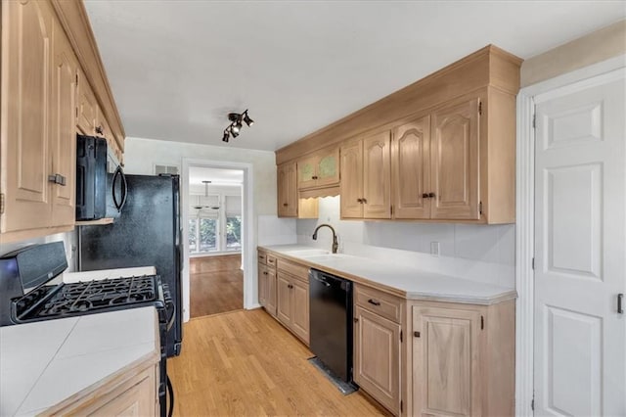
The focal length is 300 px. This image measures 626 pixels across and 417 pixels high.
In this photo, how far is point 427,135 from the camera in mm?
2033

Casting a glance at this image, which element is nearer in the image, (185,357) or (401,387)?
(401,387)

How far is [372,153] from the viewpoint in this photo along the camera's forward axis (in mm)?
2553

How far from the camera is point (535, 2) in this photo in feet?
4.15

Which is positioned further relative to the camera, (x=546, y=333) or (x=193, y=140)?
(x=193, y=140)

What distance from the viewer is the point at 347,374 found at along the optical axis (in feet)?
7.71

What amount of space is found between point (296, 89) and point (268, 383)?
2.34 m

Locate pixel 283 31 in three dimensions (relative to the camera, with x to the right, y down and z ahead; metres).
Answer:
(-0.15, -0.87, 1.46)

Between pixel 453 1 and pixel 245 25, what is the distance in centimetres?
94

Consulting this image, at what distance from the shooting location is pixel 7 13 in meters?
0.71

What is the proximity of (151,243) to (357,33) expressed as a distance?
232 cm

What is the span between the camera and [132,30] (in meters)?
1.46

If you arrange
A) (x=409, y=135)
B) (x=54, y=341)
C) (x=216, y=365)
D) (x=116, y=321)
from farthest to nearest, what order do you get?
(x=216, y=365) → (x=409, y=135) → (x=116, y=321) → (x=54, y=341)

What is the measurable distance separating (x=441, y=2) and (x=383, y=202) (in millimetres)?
1430

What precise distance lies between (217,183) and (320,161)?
601cm

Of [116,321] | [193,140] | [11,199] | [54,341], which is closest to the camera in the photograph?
[11,199]

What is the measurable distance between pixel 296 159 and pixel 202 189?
6.11m

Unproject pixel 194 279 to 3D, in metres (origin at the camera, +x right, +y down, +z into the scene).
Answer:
(-2.41, 1.44, 6.00)

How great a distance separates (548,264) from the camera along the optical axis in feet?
5.68

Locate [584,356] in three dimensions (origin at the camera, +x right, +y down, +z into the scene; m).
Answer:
(1.45, 0.79, 1.58)

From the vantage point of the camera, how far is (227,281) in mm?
5816

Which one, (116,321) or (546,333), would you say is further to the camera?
(546,333)

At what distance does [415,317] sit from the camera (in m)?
1.84
